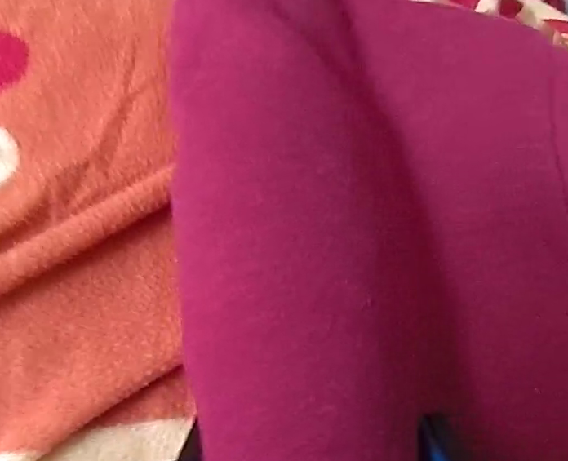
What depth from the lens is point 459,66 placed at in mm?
165

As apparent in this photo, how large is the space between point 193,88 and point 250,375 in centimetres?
7.8

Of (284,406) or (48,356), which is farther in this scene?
(48,356)

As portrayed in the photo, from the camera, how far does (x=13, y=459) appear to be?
0.121 metres

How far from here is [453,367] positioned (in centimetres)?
12.2

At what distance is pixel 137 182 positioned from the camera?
17.1cm

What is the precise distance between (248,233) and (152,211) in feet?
0.240

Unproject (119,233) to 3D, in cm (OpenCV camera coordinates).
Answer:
(-5.8, 0.0, 17.0)

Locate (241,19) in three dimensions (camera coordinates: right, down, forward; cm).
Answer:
(-1.3, -6.2, 13.8)

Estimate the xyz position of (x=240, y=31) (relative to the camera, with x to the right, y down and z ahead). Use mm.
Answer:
(-13, -57, 136)

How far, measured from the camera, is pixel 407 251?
124 mm

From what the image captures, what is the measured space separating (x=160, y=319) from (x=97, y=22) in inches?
4.91

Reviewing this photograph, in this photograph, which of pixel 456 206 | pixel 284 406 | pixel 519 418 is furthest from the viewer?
pixel 456 206

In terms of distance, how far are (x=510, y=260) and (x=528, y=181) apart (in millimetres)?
30

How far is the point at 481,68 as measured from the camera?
0.544ft

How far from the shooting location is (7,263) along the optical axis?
14.7cm

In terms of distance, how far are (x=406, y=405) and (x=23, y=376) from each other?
0.116 m

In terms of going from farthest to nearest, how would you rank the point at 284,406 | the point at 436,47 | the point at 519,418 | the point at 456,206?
the point at 436,47 → the point at 456,206 → the point at 519,418 → the point at 284,406

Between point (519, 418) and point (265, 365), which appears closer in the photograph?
point (265, 365)

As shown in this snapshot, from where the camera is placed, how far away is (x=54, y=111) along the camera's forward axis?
173mm

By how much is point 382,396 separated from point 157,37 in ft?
0.543

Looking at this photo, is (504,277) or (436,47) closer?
(504,277)

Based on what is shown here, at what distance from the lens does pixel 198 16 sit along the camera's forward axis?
0.467ft
